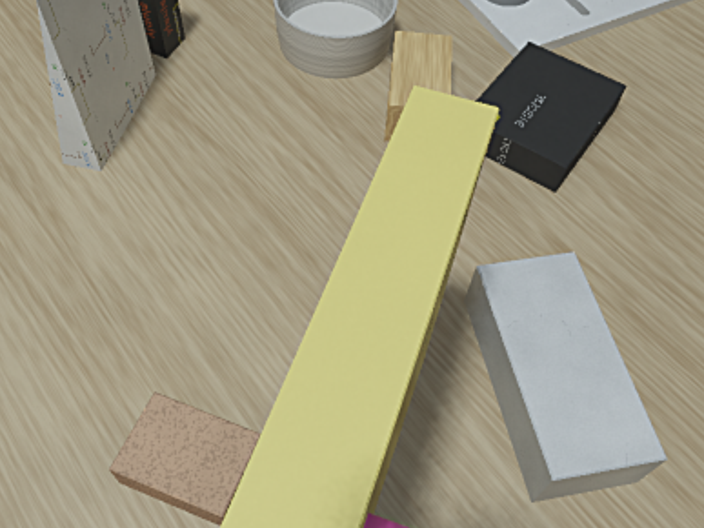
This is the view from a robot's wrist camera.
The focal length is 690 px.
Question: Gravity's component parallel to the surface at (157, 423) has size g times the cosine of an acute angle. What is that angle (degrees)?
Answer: 90

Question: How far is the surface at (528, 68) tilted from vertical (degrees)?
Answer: 90

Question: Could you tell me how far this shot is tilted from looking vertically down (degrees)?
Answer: 35

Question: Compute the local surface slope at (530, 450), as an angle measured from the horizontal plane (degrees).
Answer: 90

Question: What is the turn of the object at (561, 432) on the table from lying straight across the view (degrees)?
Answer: 79

